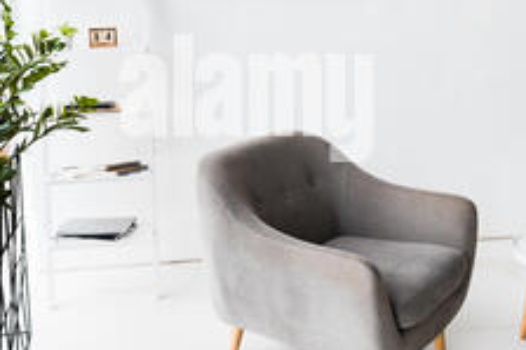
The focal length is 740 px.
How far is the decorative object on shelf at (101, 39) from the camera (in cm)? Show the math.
Endpoints: (87, 38), (118, 38)
True span ≈ 13.2 cm
Apparent span = 118 − 87 = 31 px
Depth = focal length × true span ÷ apparent span = 740 × 13.2 ÷ 31 = 315.1 cm
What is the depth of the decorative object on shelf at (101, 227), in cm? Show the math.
Endpoints: (57, 228), (136, 228)
True span ≈ 32.6 cm
Apparent span = 136 − 57 = 79 px
Depth = focal length × true span ÷ apparent span = 740 × 32.6 ÷ 79 = 305.4 cm
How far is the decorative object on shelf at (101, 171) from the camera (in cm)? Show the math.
Endpoints: (55, 176), (148, 165)
True span ≈ 38.6 cm
Apparent span = √((148 − 55)² + (176 − 165)²) = 94 px
Depth = focal length × true span ÷ apparent span = 740 × 38.6 ÷ 94 = 303.9 cm
